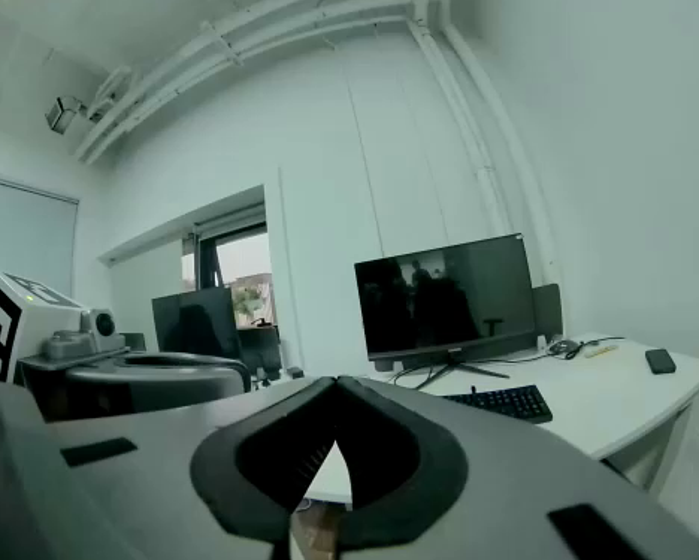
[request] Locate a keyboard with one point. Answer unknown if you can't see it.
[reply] (504, 405)
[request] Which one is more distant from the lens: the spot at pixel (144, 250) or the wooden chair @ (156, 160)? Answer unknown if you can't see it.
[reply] unknown
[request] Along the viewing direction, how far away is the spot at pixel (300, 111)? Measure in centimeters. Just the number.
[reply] 118.2
